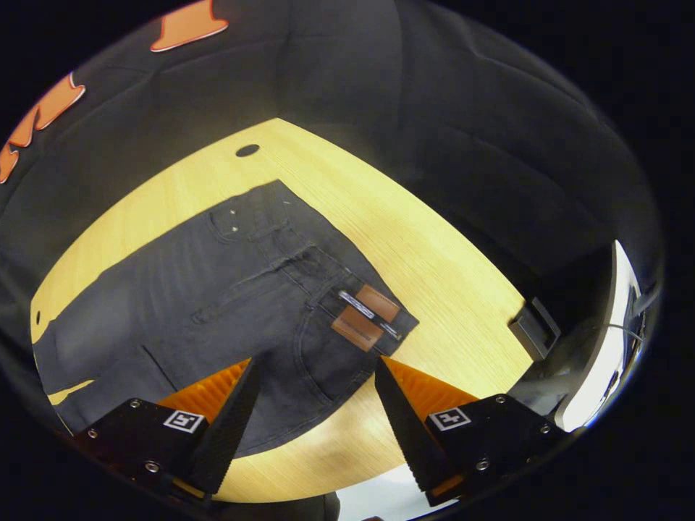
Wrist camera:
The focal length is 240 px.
Query: please estimate depth for the desk @ <426, 253>
(in inches) No need to be exact.
Result: 11
Query: please estimate depth for the jeans @ <224, 289>
(in inches) No need to be exact.
Result: 9
Query: please estimate depth for the surface at <312, 339>
(in inches) No need to be exact.
Result: 8
Query: please estimate depth for the surface at <248, 255>
(in inches) No need to be exact.
Result: 10
Query: please estimate depth for the surface at <286, 103>
(in inches) No need to be exact.
Result: 20
Query: please estimate depth for the surface at <452, 163>
(in inches) No need to be exact.
Result: 26
Query: Could you estimate how far the surface at <373, 103> is from the camera, in inches? No need to be exact.
Result: 21
